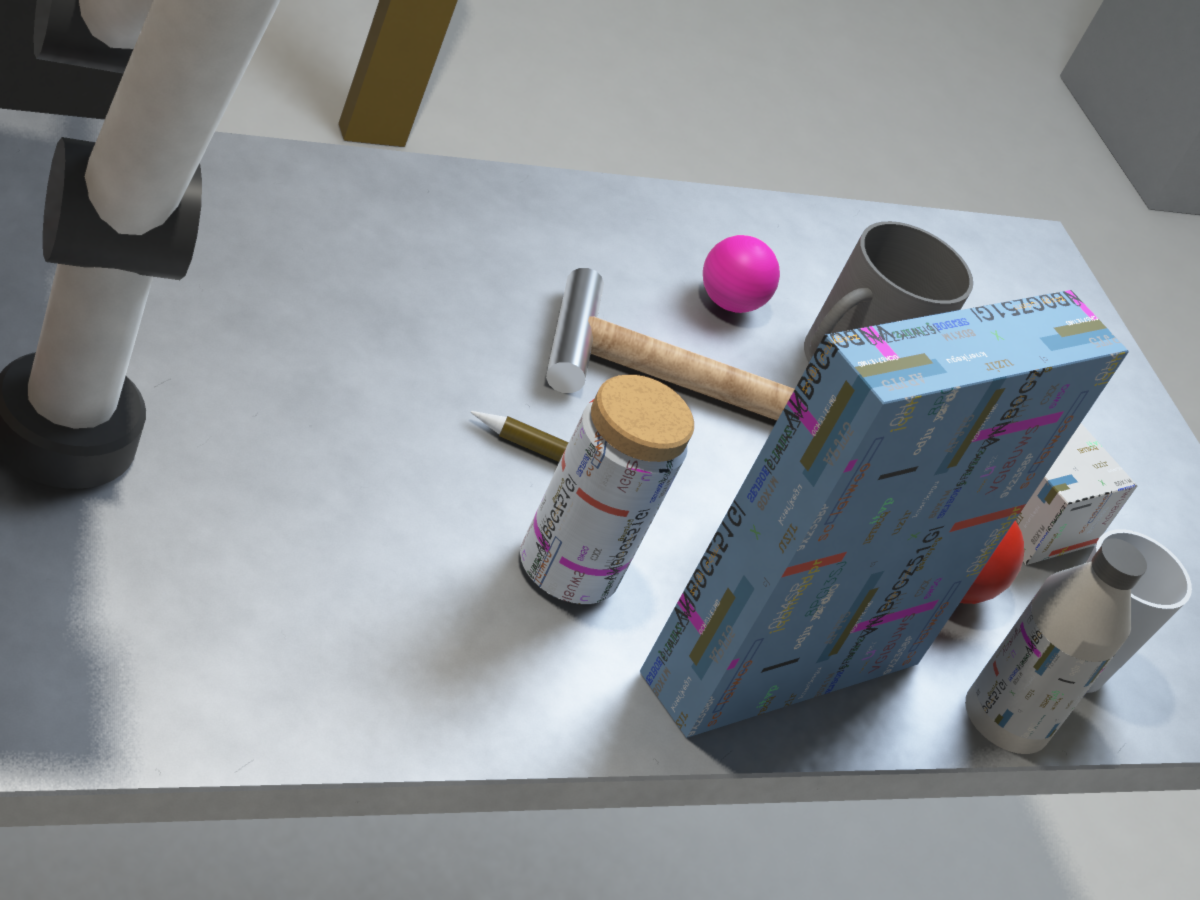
For this image, determine the depth of the jar located at (607, 489). -> 4.2 ft
open gripper how much for the bottle located at (1056, 650)? -> 0.2 ft
How wide is the jar located at (607, 489) where the fingers would close on it? -> 0.2 ft
How big is the jar located at (607, 489) along its longest side? -> 0.5 ft
Give me the range from the camera to the box located at (877, 503). -> 4.0 ft
